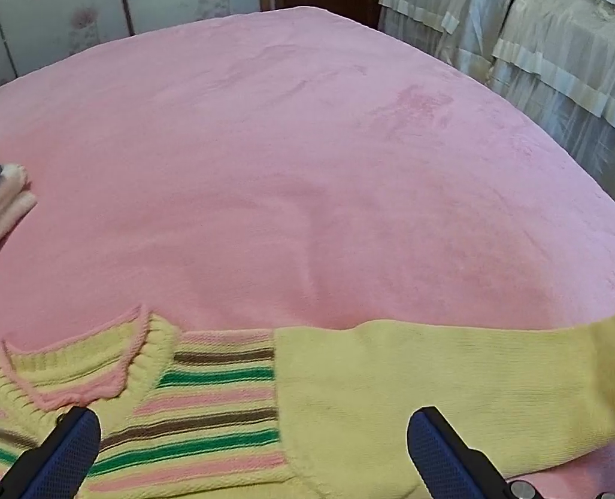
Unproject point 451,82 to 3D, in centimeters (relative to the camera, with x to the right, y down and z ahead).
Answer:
(25.8, -29.7, 56.6)

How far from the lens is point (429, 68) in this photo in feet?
2.029

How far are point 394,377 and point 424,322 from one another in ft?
0.170

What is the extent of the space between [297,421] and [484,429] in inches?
4.38

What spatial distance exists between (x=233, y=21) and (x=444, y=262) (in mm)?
1118

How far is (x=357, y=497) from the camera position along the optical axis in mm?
146

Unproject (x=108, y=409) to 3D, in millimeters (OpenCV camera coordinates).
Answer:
(-114, 91, 176)

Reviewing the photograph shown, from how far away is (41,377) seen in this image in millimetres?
185

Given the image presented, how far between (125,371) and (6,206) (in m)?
0.294

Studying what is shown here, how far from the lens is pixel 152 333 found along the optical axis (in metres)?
0.214

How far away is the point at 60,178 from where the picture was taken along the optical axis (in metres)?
0.374

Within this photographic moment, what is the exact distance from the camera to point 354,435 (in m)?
0.171

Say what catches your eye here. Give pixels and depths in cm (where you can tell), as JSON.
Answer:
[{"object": "lace cover", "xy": [569, 21]}, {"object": "pink bed", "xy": [282, 170], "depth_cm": 35.8}]

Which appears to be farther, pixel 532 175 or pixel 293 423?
pixel 532 175

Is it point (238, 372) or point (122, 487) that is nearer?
point (122, 487)

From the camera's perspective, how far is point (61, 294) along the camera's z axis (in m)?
0.246

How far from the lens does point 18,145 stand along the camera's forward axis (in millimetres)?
472

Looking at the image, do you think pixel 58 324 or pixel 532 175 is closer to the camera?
pixel 58 324
